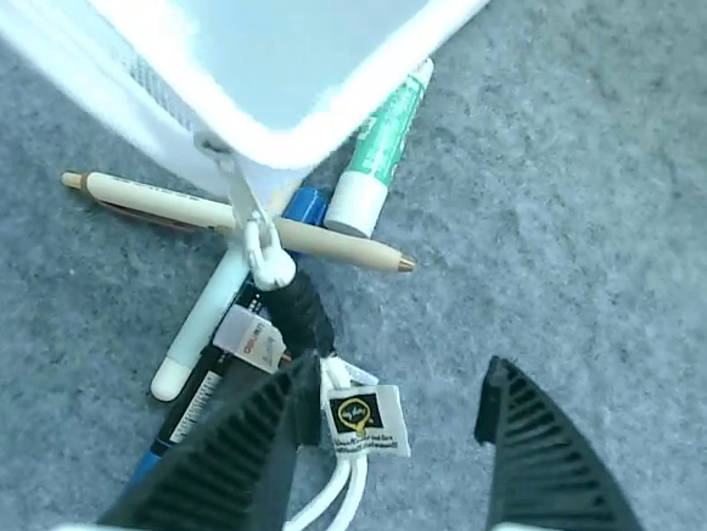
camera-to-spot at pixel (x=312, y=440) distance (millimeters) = 118
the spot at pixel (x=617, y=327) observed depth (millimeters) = 226
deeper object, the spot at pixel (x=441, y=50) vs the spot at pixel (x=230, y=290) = spot at pixel (x=441, y=50)
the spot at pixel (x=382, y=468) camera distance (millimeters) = 209
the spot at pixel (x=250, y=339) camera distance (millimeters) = 195
